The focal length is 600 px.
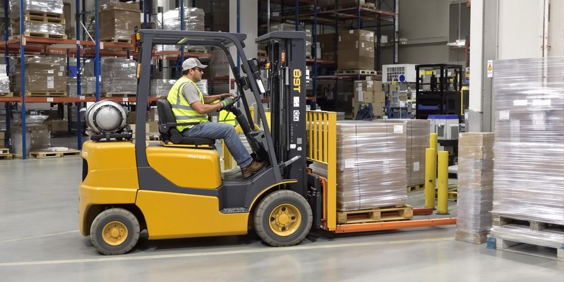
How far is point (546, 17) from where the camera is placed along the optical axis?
18.9ft

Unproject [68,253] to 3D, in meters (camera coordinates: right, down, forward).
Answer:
(-1.86, 0.97, 5.22)

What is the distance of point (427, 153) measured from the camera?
679cm

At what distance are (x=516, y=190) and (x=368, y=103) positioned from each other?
15.7 meters

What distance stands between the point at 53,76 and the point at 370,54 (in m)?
11.3

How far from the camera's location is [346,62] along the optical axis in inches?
816

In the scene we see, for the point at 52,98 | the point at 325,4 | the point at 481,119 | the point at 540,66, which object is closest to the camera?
the point at 540,66

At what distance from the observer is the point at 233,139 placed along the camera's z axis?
535 cm

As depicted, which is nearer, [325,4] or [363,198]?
[363,198]

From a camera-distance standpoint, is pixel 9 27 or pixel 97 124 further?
pixel 9 27

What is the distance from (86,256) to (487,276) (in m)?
3.23

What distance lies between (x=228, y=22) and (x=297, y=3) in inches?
112

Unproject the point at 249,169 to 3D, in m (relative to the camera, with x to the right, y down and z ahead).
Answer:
(-0.29, 0.26, 5.43)

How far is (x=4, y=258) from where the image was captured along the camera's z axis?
5.05 meters

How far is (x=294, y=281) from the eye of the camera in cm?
427

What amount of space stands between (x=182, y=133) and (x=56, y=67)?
919cm

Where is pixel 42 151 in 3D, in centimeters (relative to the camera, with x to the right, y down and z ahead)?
(-540, 23, 1356)

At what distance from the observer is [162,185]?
5.06 meters

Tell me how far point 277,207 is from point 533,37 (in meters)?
3.01

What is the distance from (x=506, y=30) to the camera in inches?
238

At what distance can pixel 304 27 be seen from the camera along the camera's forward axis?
2258 cm

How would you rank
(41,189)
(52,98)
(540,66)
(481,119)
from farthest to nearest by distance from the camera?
(52,98), (41,189), (481,119), (540,66)

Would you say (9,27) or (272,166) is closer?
(272,166)
